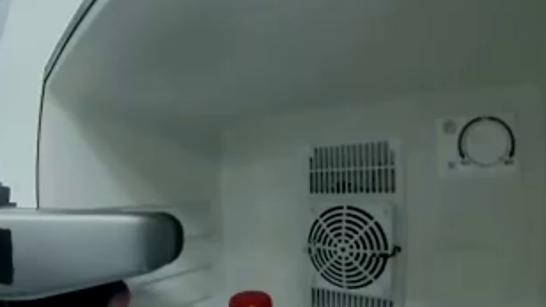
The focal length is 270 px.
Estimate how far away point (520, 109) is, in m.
0.171
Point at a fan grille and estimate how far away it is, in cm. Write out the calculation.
Position in the image: (350, 251)
Opposite edges: (318, 217), (378, 277)
Size in pixels = sqrt((378 - 318)^2 + (277 - 217)^2) = 85 px
True size ≈ 8.0 cm
Distance from the camera = focal length * true size / size in pixels = 270 * 8.0 / 85 = 25.4 cm
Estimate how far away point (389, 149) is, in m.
0.231
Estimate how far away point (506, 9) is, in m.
0.093
